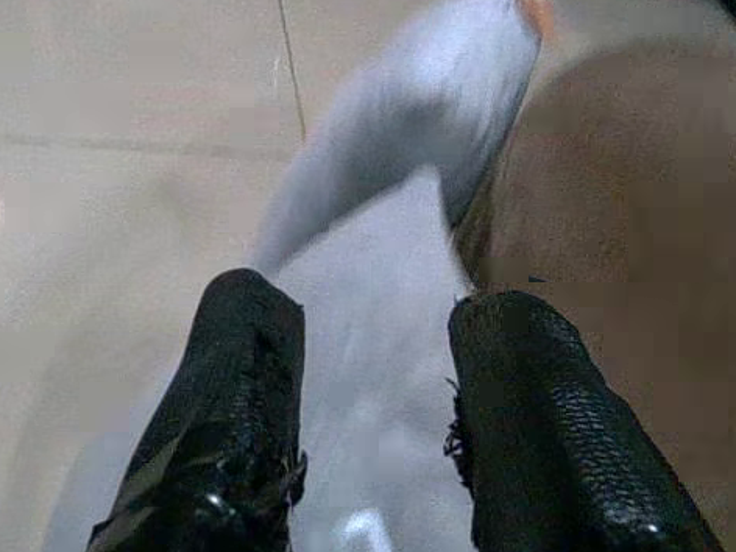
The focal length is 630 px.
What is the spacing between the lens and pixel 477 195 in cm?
43.9

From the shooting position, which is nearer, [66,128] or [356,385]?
[356,385]

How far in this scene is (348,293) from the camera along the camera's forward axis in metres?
0.330

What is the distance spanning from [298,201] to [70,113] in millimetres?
494

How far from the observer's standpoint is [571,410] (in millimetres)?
67

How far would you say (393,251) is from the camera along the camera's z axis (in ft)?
1.145

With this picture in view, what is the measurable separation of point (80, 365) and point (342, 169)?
369 millimetres

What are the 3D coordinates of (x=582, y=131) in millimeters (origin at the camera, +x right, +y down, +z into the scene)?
(135, -91, 405)

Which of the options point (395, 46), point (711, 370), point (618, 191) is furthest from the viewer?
point (395, 46)

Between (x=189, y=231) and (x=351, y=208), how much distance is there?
0.372m

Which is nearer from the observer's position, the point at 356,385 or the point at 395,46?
the point at 356,385

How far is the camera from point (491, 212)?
395 mm

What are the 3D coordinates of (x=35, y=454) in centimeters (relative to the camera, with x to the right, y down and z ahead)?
(-31.4, 16.9, 58.4)

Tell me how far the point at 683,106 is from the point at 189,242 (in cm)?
55.9

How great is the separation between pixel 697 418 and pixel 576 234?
0.368ft

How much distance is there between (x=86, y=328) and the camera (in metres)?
0.670

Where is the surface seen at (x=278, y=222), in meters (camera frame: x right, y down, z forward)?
(-0.084, -0.050, 0.589)

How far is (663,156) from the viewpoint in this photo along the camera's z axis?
380 millimetres

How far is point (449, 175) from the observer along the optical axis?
0.424 m

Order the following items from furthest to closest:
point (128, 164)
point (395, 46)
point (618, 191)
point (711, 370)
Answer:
point (128, 164) > point (395, 46) > point (618, 191) > point (711, 370)

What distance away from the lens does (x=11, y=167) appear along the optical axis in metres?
0.781

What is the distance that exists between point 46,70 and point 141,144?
0.655ft
